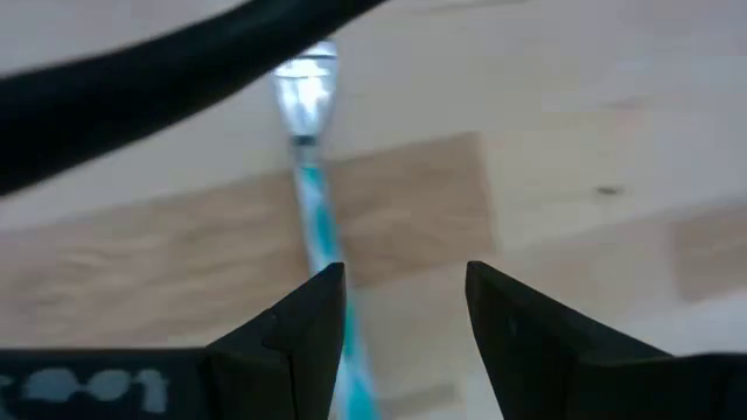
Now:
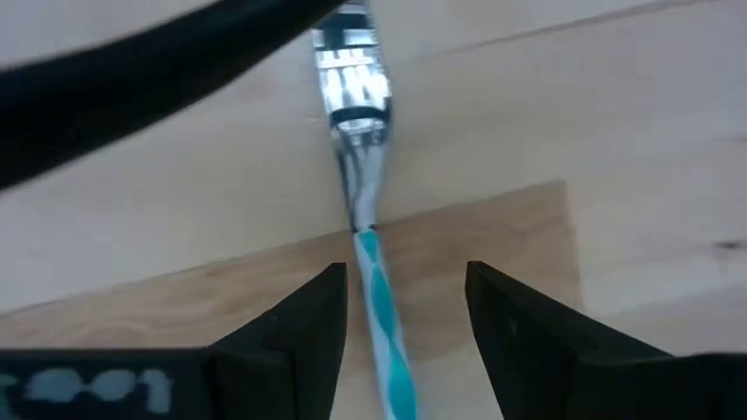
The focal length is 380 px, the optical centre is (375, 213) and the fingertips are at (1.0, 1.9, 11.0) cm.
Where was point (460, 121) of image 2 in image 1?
[388, 76]
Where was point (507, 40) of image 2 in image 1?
[427, 9]
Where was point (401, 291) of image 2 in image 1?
[341, 226]
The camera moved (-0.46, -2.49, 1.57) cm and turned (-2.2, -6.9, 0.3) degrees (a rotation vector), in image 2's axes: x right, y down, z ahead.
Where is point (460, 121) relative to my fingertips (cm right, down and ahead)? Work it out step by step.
Match in image 1: (388, 76)
Lens distortion: small
Corrected for the turn = (388, 76) rotated by (2.2, 6.9, -0.3) degrees = (434, 57)
Disparity in y = 57 − 121 = -64 px
Pixels from centre = 57 − 213 = -156 px
Depth = (focal length × move down − pixels from centre × move ahead) / disparity = (380 × (-2.49) − (-156) × 1.57) / (-64) = (-946.2 − (-244.92)) / (-64) = -701.28 / (-64) = 11.0 cm
Right of the camera = (x − centre x) × depth / focal length = (460 − 375) × 11.0 / 380 = 2.5 cm
Down from the camera = (y − centre y) × depth / focal length = (121 − 213) × 11.0 / 380 = -2.7 cm
From the fingertips = (right, down, depth) − fingertips = (2.5, -2.7, 11.0) − (1.0, 1.9, 11.0) = (1.5, -4.6, 0.0) cm
Between the fingers? no
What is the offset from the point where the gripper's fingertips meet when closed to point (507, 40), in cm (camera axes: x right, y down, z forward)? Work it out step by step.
Match in image 1: (427, 9)
Lens distortion: small
Corrected for the turn = (427, 9) rotated by (2.2, 6.9, -0.3) degrees = (475, -16)
Disparity in y = -16 − 40 = -56 px
Pixels from centre = -16 − 213 = -229 px
Depth = (focal length × move down − pixels from centre × move ahead) / disparity = (380 × (-2.49) − (-229) × 1.57) / (-56) = (-946.2 − (-359.53)) / (-56) = -586.67 / (-56) = 10.5 cm
Right of the camera = (x − centre x) × depth / focal length = (507 − 375) × 10.5 / 380 = 3.6 cm
Down from the camera = (y − centre y) × depth / focal length = (40 − 213) × 10.5 / 380 = -4.8 cm
From the fingertips = (right, down, depth) − fingertips = (3.6, -4.8, 10.5) − (1.0, 1.9, 11.0) = (2.6, -6.7, -0.5) cm
Between the fingers? no
